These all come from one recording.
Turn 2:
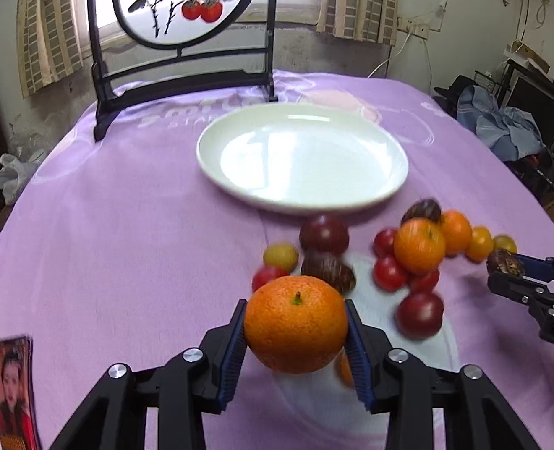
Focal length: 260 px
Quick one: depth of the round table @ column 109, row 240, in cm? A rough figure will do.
Somewhere near 23 centimetres.
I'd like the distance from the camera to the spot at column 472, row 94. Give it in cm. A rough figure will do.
The depth is 81 centimetres.
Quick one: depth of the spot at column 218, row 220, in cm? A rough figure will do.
The spot at column 218, row 220 sits about 25 centimetres away.
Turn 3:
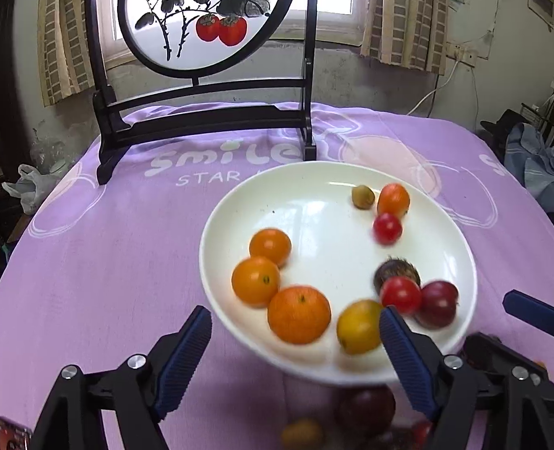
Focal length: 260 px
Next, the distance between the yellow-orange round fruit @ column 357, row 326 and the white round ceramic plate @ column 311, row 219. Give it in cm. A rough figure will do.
Straight line: 14 centimetres.
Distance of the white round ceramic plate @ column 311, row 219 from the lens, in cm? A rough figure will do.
Roughly 27 centimetres from the viewpoint.
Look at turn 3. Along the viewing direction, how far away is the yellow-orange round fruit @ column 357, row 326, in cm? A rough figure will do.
Looks like 15 centimetres.
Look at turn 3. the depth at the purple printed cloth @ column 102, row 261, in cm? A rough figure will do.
It's 24 centimetres away.
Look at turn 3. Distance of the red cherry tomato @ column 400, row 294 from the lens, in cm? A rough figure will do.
I'd say 16 centimetres.
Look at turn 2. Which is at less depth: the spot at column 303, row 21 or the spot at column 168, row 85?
The spot at column 168, row 85 is the nearer one.
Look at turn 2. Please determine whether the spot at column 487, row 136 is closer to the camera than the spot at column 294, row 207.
No
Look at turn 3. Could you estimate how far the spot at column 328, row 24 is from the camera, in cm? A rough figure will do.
The depth is 74 centimetres.
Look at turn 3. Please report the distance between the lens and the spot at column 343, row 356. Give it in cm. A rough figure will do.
I'd say 16 centimetres.
